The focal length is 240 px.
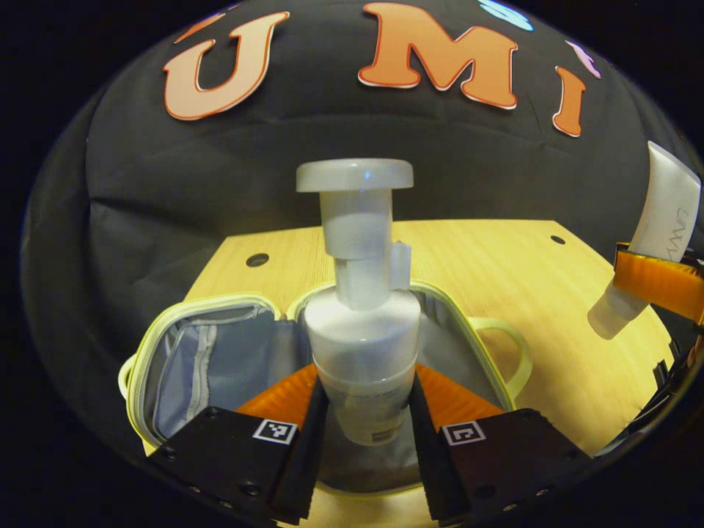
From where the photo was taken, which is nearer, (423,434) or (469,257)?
(423,434)

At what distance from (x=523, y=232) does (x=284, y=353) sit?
0.686m

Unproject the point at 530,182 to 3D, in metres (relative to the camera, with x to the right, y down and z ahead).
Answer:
(0.504, -0.271, 0.482)

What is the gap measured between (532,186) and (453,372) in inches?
25.10

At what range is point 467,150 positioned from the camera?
438mm

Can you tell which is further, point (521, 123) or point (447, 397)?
point (521, 123)

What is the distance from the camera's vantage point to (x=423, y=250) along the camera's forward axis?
19.96 inches

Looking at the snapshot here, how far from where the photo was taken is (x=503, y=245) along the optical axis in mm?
499

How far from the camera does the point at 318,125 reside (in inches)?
15.22

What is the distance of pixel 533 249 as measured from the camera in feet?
1.579

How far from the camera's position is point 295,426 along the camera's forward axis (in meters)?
0.066

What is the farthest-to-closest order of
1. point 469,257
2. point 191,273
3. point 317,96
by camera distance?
1. point 191,273
2. point 469,257
3. point 317,96

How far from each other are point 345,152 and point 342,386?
47.8 cm

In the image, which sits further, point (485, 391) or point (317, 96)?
point (317, 96)

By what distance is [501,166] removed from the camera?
0.457 metres

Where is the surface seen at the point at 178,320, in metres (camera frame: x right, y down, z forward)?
(-0.276, 0.099, 0.282)

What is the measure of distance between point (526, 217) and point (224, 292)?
87.7cm

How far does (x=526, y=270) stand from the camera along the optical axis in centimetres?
42.2

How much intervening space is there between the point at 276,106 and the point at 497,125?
49.1cm

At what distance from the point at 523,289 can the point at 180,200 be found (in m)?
0.829

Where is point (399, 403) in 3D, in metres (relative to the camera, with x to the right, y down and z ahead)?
(0.024, 0.086, 0.103)

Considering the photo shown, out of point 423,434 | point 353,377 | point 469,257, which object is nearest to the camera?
point 423,434

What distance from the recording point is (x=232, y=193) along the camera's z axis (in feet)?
1.580
